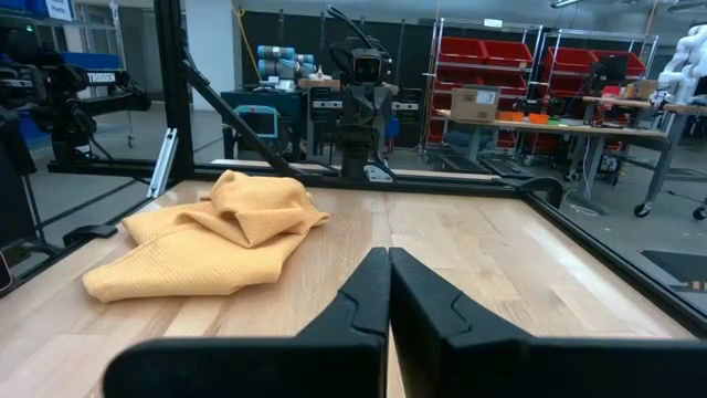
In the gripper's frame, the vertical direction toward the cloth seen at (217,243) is down.
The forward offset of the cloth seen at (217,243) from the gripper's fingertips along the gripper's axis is 297mm.
